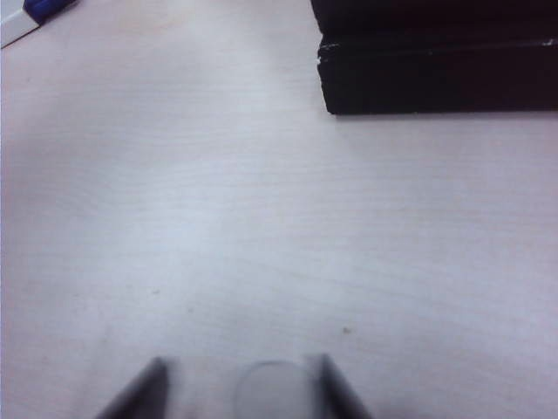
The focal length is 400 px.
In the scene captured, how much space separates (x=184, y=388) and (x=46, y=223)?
0.368 ft

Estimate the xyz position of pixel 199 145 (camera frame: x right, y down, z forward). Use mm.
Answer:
(-39, -29, 181)

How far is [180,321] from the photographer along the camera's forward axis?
0.459ft

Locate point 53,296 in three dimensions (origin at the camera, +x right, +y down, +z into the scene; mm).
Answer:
(-95, 36, 164)

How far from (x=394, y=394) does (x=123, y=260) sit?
11.3 cm

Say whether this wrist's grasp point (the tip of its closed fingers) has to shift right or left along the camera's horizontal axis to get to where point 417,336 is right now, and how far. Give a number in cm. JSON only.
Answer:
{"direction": "right", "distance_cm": 4.7}

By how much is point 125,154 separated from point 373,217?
0.13 m

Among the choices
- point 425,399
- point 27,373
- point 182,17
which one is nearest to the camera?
point 425,399

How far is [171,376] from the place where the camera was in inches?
5.16

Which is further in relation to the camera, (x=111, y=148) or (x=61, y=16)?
(x=61, y=16)

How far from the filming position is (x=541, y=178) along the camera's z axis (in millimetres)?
124

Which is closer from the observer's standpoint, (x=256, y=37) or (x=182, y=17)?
(x=256, y=37)

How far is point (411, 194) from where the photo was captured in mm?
136

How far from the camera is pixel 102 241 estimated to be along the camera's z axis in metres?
0.17

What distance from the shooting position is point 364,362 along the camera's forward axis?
0.376 feet

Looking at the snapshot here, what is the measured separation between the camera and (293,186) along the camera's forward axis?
0.15m

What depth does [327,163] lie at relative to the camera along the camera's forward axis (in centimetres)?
15.3

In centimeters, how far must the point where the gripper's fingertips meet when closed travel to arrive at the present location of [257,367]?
3.0

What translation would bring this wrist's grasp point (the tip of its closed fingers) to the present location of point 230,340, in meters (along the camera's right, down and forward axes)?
(-0.009, 0.006, 0.035)

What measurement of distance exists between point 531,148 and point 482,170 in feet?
0.06

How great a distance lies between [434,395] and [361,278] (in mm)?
38

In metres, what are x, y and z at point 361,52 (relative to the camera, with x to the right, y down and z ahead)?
(0.027, -0.054, 0.138)

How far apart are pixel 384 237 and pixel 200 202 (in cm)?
7.7

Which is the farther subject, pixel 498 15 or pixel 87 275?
pixel 87 275

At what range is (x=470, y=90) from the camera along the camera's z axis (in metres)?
0.14

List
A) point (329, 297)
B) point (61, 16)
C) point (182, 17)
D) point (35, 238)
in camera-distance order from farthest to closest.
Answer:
point (61, 16) → point (182, 17) → point (35, 238) → point (329, 297)

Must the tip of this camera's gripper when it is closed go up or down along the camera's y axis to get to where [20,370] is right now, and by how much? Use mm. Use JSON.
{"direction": "down", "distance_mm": 25}
